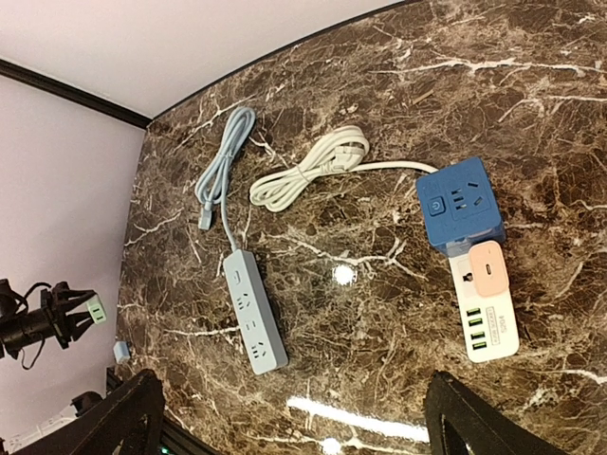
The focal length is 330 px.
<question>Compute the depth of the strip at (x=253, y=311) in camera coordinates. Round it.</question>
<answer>Maybe 41 cm.</answer>
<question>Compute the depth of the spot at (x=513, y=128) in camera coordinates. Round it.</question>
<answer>Maybe 28 cm.</answer>
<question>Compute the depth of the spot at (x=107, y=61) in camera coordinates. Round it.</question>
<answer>Maybe 59 cm.</answer>
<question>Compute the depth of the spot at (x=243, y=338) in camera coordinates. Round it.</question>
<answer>Maybe 42 cm.</answer>
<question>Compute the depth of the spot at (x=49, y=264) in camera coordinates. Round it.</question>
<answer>Maybe 66 cm.</answer>
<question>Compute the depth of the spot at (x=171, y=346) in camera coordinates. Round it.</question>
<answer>Maybe 57 cm.</answer>
